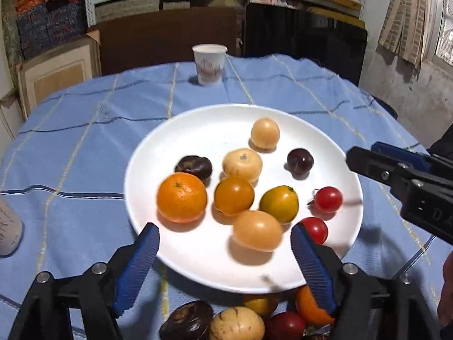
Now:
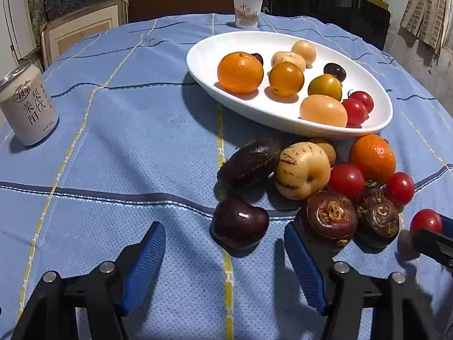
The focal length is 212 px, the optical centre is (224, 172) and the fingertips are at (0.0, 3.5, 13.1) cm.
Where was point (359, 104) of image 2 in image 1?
[318, 225]
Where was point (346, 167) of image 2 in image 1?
[285, 317]
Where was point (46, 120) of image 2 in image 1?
[11, 236]
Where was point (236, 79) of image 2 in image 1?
[176, 213]
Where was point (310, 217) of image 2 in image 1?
out of view
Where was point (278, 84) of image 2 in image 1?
[223, 206]
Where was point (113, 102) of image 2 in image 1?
[65, 219]
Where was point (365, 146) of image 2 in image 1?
[309, 298]
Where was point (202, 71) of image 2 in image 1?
[147, 186]
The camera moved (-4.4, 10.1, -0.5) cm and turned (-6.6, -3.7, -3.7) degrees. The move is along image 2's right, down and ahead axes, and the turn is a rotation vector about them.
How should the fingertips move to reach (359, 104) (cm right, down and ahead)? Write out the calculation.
In image 1: (318, 225)
Lens distortion: too large to triangulate
Depth ≈ 17.3 cm
Right of the camera ≈ 13.4 cm
Down from the camera ≈ -6.7 cm
Offset = (right, down, depth) - fingertips = (13.4, -6.7, 17.3) - (0.0, 3.5, 13.1) = (13.4, -10.2, 4.2) cm
Between the fingers? no
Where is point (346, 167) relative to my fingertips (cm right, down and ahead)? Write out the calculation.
In image 1: (285, 317)
Lens distortion: too large to triangulate
Depth ≈ 13.8 cm
Right of the camera ≈ 9.0 cm
Down from the camera ≈ -0.3 cm
Offset = (right, down, depth) - fingertips = (9.0, -0.3, 13.8) - (0.0, 3.5, 13.1) = (9.0, -3.8, 0.7) cm
Between the fingers? no
